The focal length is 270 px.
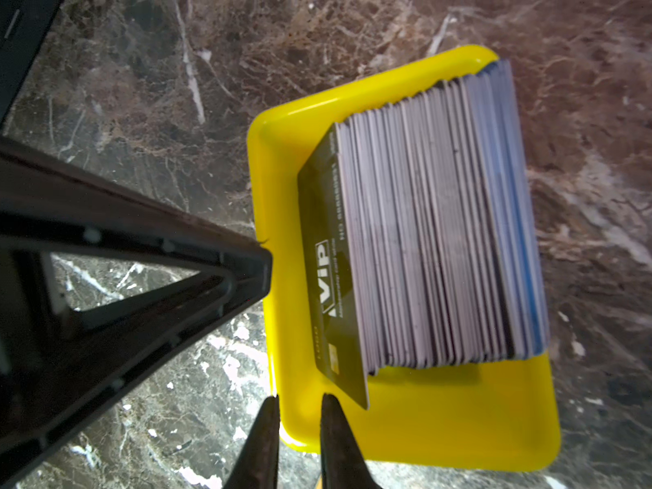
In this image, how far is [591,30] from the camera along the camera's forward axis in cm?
13.1

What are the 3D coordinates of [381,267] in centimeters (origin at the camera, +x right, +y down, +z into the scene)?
(1.8, 0.8, 9.7)

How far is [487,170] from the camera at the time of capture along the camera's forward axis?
0.305ft

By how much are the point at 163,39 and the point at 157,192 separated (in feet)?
0.332

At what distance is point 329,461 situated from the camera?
6.3cm

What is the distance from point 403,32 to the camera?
0.149 metres

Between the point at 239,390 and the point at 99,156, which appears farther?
the point at 99,156

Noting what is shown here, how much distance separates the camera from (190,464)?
16.0cm

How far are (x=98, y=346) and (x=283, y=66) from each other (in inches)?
6.32

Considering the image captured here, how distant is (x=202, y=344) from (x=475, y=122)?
17.2 centimetres

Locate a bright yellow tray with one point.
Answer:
(438, 415)

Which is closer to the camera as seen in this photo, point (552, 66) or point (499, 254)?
point (499, 254)

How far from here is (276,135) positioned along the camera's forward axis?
0.123m

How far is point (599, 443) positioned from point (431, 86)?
0.149 metres

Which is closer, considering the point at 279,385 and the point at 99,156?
the point at 279,385

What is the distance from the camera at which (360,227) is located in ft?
0.328

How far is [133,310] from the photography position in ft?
0.249

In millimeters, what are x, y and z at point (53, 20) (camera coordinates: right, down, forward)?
(-230, -177, 214)
